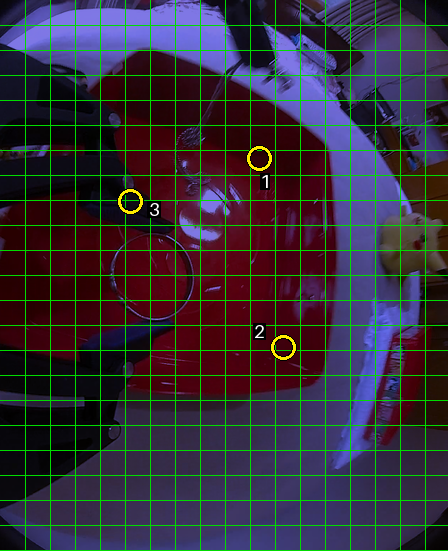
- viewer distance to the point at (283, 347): 0.188 m
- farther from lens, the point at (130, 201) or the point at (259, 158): the point at (259, 158)
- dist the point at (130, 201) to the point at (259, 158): 0.196 m
